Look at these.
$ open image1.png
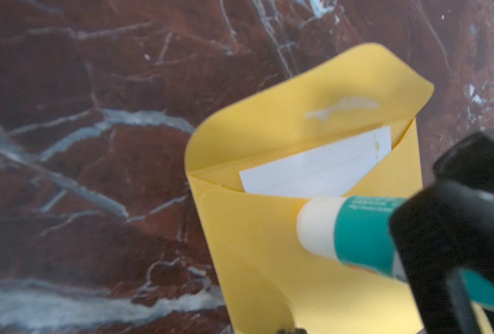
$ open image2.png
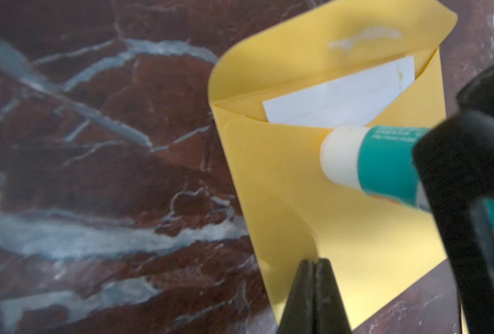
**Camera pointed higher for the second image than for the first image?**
no

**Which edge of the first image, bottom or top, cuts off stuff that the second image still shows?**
bottom

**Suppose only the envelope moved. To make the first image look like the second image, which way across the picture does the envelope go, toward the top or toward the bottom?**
toward the top

